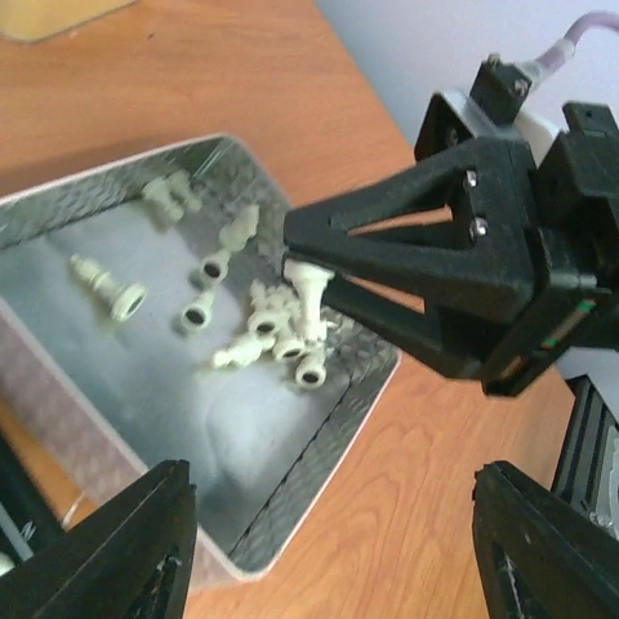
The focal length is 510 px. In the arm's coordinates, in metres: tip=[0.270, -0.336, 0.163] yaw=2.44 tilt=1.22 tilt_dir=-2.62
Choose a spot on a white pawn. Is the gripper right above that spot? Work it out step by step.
White pawn: at (121, 299)
Spot straight below the gripper: (67, 588)
Gap right in the picture ≈ -0.014 m, after correcting for the viewing angle (in raw pixels, the point is right of the landing spot)
Gap up in the picture ≈ 0.124 m
Picture right, in the arm's axes = (cos(yaw), sin(yaw)) = (cos(2.44), sin(2.44)) = (-0.764, 0.645)
Picture up, in the arm's axes = (-sin(yaw), cos(yaw)) = (-0.645, -0.764)
Move = gap right × picture right + gap up × picture up = -0.014 × (-0.764, 0.645) + 0.124 × (-0.645, -0.764) = (-0.069, -0.104) m
Goal = tip + move = (0.270, -0.336) + (-0.069, -0.104) = (0.201, -0.440) m
Length of the move = √((-0.069)² + (-0.104)²) = 0.125 m
Lined up (within 0.02 m)? 0.125 ≥ 0.02, so no
